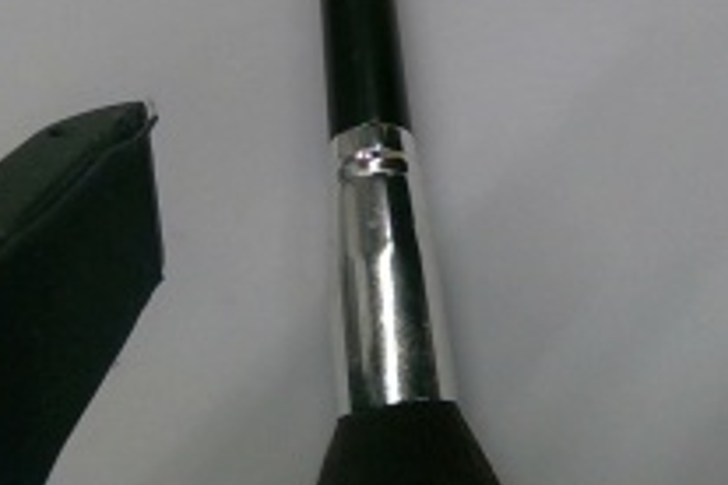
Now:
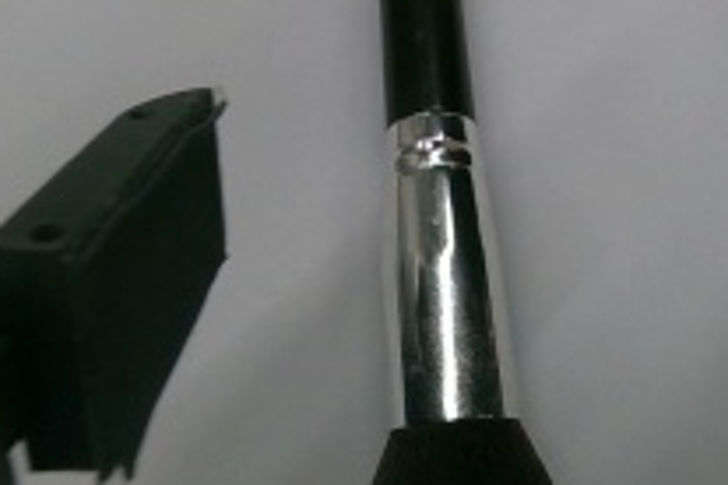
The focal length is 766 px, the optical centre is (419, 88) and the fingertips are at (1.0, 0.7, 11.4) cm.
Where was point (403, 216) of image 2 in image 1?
[345, 222]
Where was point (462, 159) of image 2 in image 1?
[399, 167]
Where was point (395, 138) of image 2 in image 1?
[336, 150]
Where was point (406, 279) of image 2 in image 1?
[348, 280]
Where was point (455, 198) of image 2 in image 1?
[392, 203]
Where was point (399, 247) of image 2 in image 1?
[341, 251]
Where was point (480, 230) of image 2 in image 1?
[416, 231]
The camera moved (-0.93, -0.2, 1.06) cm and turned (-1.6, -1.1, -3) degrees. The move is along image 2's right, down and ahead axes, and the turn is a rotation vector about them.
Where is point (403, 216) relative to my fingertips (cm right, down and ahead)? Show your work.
Same point in image 1: (345, 222)
Lens distortion: small
Corrected for the turn = (345, 222) rotated by (1.6, 1.1, 3) degrees = (354, 196)
Shift in x = 354 − 403 = -49 px
Pixels from centre = 354 − 419 = -65 px
Depth = (focal length × move right − pixels from centre × move ahead) / shift = (766 × (-0.93) − (-65) × 1.06) / (-49) = (-712.38 − (-68.9)) / (-49) = -643.48 / (-49) = 13.1 cm
Right of the camera = (x − centre x) × depth / focal length = (403 − 419) × 13.1 / 766 = -0.3 cm
Down from the camera = (y − centre y) × depth / focal length = (216 − 88) × 13.1 / 766 = 2.2 cm
From the fingertips = (right, down, depth) − fingertips = (-0.3, 2.2, 13.1) − (1.0, 0.7, 11.4) = (-1.3, 1.5, 1.7) cm
Between the fingers? no
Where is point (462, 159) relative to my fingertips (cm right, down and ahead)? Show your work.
Same point in image 1: (399, 167)
Lens distortion: small
Corrected for the turn = (399, 167) rotated by (1.6, 1.1, 3) degrees = (410, 145)
Shift in x = 410 − 462 = -52 px
Pixels from centre = 410 − 419 = -9 px
Depth = (focal length × move right − pixels from centre × move ahead) / shift = (766 × (-0.93) − (-9) × 1.06) / (-52) = (-712.38 − (-9.54)) / (-52) = -702.84 / (-52) = 13.5 cm
Right of the camera = (x − centre x) × depth / focal length = (462 − 419) × 13.5 / 766 = 0.8 cm
Down from the camera = (y − centre y) × depth / focal length = (159 − 88) × 13.5 / 766 = 1.3 cm
From the fingertips = (right, down, depth) − fingertips = (0.8, 1.3, 13.5) − (1.0, 0.7, 11.4) = (-0.2, 0.6, 2.1) cm
Between the fingers? no
